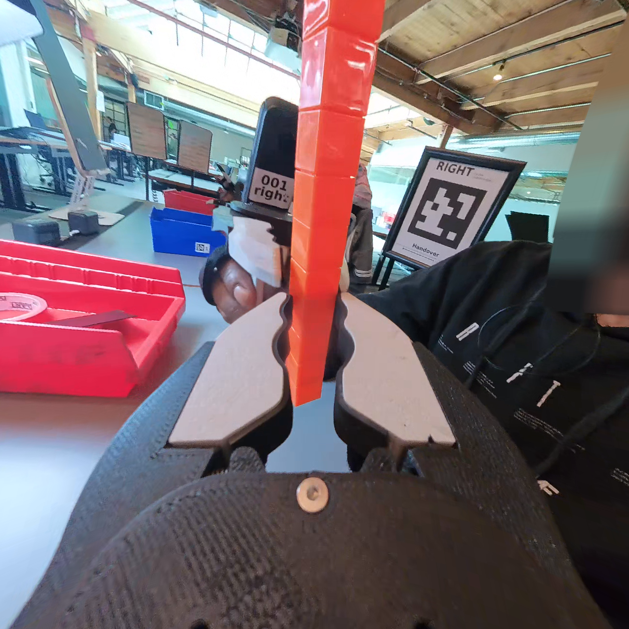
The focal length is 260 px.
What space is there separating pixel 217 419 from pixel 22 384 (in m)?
0.37

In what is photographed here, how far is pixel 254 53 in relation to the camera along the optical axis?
4.79m

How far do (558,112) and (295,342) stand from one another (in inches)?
268.86

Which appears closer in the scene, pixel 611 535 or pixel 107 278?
pixel 611 535

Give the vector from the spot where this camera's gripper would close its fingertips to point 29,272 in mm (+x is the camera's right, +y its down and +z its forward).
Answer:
(-442, -56, 266)

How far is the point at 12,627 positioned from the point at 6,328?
321 mm

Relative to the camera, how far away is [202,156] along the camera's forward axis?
87.08 inches

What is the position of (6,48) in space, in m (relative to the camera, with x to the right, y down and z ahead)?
(-4.471, -3.867, 3.833)

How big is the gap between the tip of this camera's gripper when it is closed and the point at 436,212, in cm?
73.2

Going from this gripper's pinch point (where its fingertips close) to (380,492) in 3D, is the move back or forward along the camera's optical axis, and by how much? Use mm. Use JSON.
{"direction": "back", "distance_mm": 94}

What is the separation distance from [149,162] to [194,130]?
43.0cm

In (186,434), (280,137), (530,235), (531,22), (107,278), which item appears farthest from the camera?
(531,22)

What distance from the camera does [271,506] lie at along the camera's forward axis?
48 mm

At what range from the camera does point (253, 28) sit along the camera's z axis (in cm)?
383.9

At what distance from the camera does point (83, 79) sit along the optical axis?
4.92m

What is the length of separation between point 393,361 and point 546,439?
1.033ft

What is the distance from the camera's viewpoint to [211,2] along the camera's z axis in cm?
352.7

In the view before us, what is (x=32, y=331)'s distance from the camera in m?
0.25

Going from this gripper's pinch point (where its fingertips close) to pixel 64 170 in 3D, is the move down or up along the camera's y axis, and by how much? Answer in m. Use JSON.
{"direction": "up", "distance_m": 1.974}

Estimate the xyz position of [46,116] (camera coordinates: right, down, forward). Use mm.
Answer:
(-4309, -3177, 4241)

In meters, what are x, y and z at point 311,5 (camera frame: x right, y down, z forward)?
(-0.001, -0.103, 0.088)

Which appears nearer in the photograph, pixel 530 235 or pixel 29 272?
pixel 29 272

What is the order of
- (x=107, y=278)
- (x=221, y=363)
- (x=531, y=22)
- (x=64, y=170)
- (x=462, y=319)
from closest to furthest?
(x=221, y=363), (x=462, y=319), (x=107, y=278), (x=531, y=22), (x=64, y=170)

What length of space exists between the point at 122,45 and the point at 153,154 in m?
4.91

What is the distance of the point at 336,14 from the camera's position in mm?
80

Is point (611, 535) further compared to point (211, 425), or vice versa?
point (611, 535)

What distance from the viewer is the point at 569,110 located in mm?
4292
